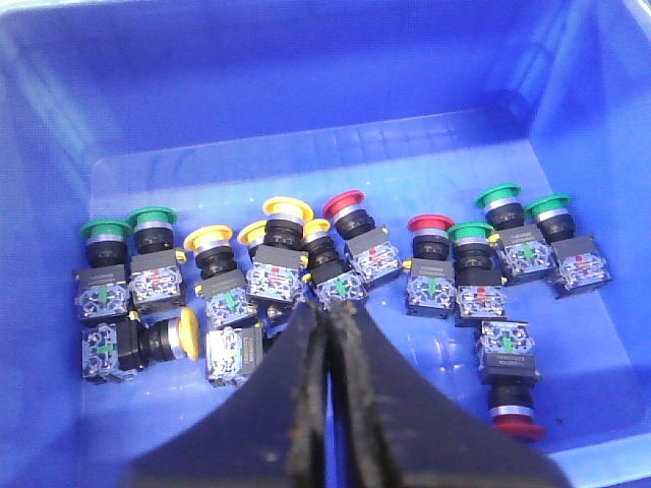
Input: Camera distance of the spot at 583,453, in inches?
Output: About 7.9 in.
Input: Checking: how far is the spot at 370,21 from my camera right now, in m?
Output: About 0.368 m.
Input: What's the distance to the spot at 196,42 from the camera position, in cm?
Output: About 35.5 cm.
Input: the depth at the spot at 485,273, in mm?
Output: About 373 mm.
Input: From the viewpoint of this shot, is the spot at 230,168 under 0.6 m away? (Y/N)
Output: Y.
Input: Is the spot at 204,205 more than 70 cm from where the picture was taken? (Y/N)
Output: N.
